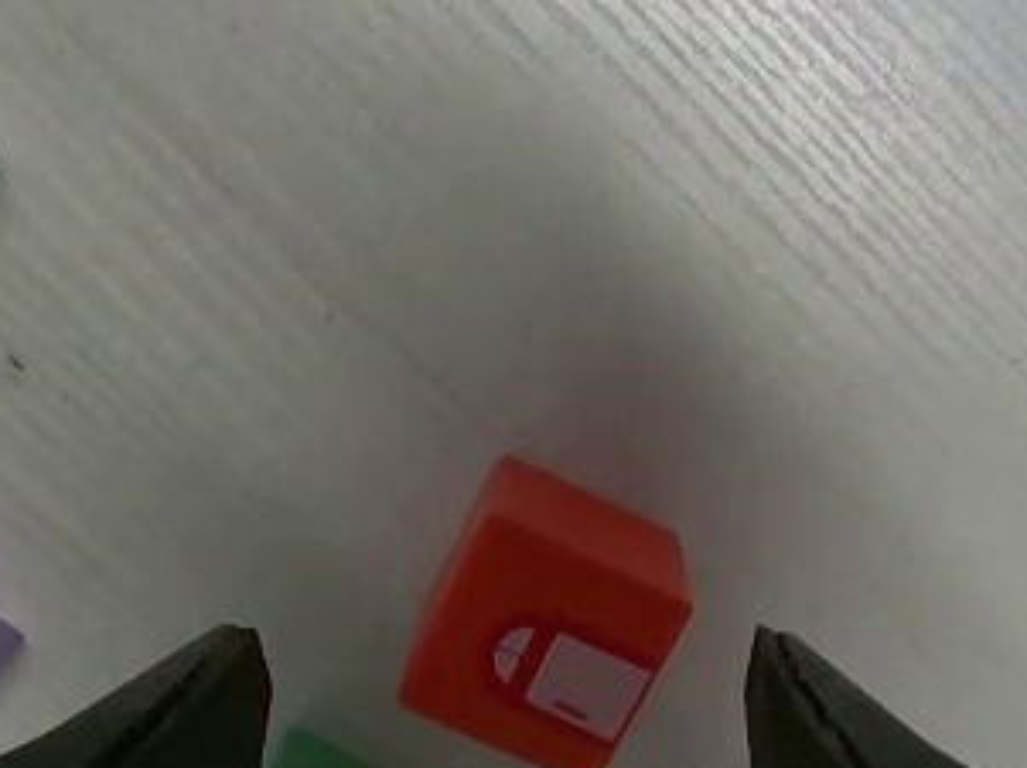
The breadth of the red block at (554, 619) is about 3.1 cm.
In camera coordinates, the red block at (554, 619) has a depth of 17.0 cm.
